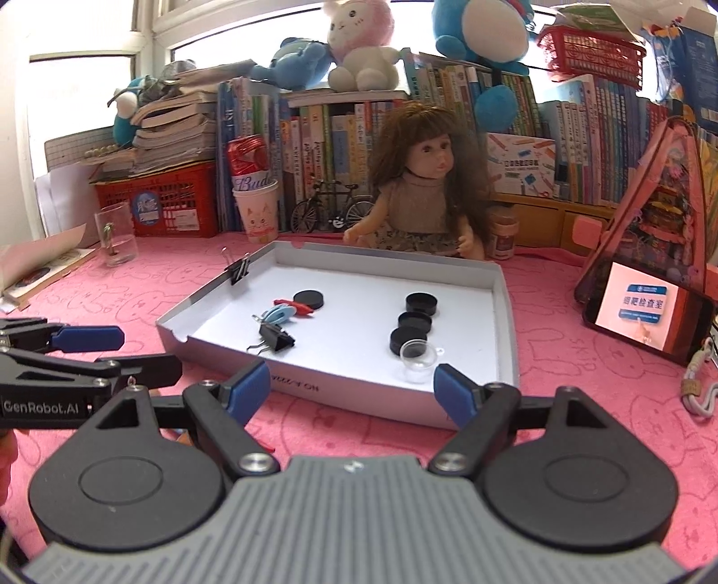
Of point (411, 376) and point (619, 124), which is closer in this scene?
point (411, 376)

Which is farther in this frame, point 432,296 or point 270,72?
point 270,72

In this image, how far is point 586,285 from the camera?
0.33 m

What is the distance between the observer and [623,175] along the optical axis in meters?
0.43

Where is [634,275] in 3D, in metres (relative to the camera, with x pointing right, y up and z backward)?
(0.307, 0.012, -0.272)

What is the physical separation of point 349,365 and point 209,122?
520mm

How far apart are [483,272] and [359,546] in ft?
1.26

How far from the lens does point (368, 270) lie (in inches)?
16.85

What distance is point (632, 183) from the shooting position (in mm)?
291

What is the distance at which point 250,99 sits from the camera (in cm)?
52.1

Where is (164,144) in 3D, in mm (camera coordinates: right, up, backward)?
(-380, 282, -547)

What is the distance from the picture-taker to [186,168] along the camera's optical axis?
0.56 m

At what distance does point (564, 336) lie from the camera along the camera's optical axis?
0.30 meters

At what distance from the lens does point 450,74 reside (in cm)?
48.1

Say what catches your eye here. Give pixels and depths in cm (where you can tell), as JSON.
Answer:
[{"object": "black binder clip", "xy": [276, 338], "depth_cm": 28.5}, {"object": "red clip", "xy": [300, 309], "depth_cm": 33.9}, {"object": "blue clip", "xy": [277, 313], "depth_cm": 32.1}, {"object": "clear little cup", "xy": [419, 359]}]

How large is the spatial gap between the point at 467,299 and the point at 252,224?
0.37 m

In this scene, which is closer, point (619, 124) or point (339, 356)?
point (339, 356)

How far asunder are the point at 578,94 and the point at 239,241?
654 mm
